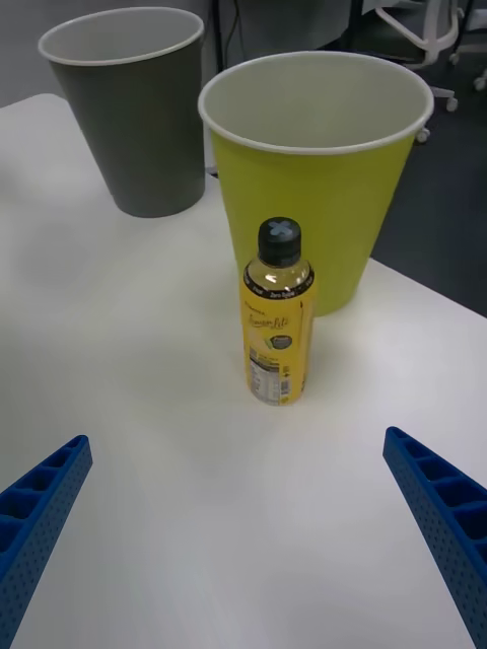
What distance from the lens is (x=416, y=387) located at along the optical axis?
421 millimetres

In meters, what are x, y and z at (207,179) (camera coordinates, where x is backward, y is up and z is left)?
(-0.697, 0.259, 0.056)

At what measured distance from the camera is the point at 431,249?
1615mm

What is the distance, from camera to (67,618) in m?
0.310

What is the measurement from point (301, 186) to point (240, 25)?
250.2 cm

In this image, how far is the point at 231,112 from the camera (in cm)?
42.0

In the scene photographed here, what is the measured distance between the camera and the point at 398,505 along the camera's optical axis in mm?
350

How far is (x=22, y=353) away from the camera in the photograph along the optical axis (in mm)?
481

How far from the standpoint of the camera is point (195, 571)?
1.074 feet

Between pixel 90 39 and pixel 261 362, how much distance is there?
0.543 meters

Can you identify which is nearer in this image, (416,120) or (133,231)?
(416,120)

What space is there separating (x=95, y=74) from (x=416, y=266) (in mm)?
1407

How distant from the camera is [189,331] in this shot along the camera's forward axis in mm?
488

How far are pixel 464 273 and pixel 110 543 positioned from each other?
1.578 metres

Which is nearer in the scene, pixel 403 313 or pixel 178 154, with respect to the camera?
pixel 403 313

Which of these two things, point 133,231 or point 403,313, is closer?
point 403,313

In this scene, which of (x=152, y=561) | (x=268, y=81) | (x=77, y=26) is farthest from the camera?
(x=77, y=26)

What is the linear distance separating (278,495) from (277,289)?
194 mm

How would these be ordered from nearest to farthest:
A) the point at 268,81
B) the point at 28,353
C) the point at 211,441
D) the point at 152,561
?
the point at 152,561 → the point at 211,441 → the point at 268,81 → the point at 28,353

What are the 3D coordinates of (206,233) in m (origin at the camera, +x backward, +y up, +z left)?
(-0.603, 0.142, 0.050)

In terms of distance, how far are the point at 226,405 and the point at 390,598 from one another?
0.218 metres

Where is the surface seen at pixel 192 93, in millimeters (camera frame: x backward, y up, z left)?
(-517, 306, 62)

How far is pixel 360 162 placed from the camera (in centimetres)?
31.0
